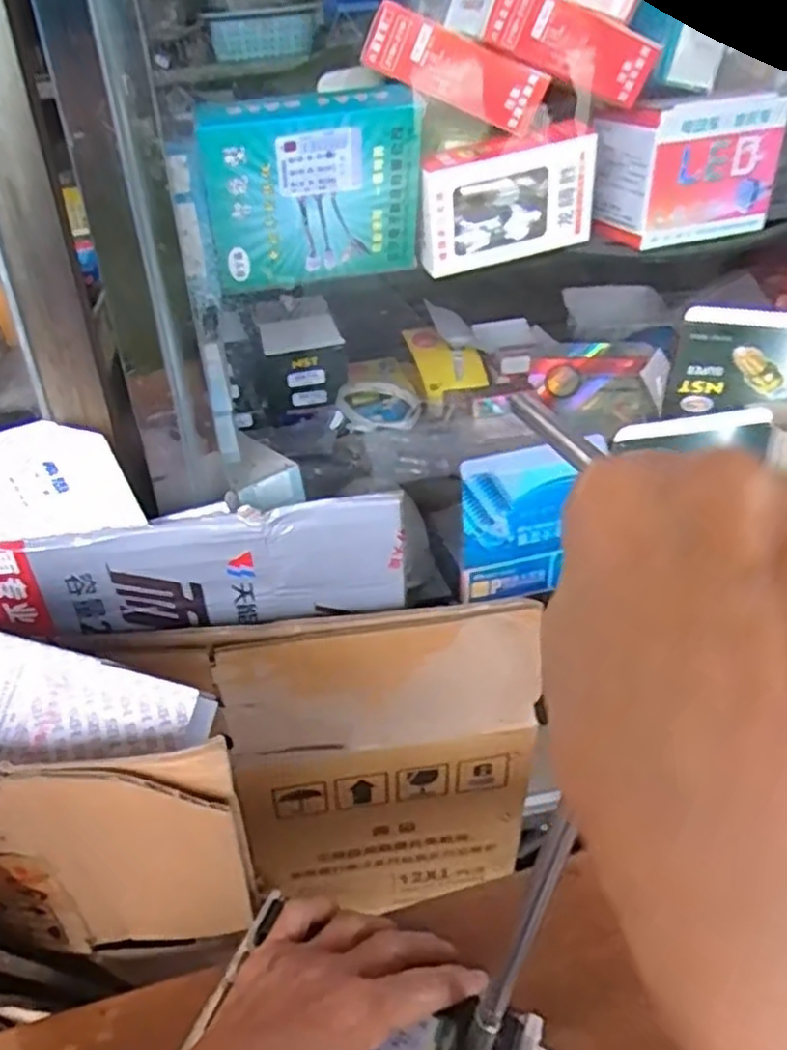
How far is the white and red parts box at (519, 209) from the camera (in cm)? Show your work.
Edges: (419, 219), (595, 177)
Real size ≈ 11.9 cm
Size in the image = √((595 - 419)² + (219 - 177)²) = 181 px
Focal length ≈ 740 px
Depth = focal length · real size / size in the image = 740 · 11.9 / 181 = 48.7 cm
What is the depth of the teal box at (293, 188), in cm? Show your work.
Edges: (201, 185), (420, 185)
Real size ≈ 14.0 cm
Size in the image = 420 - 201 = 219 px
Depth = focal length · real size / size in the image = 740 · 14.0 / 219 = 47.3 cm
